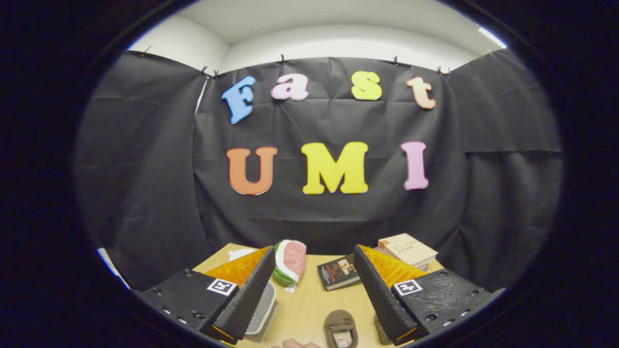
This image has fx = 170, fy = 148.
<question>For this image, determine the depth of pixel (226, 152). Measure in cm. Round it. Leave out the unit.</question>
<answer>96</answer>
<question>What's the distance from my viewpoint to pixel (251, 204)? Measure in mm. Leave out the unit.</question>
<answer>928</answer>
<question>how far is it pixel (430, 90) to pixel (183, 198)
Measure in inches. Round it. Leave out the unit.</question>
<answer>74</answer>
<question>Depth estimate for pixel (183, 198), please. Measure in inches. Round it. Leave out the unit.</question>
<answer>33</answer>
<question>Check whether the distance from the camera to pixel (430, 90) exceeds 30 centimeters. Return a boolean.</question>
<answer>True</answer>
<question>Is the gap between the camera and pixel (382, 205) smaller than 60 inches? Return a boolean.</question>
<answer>True</answer>
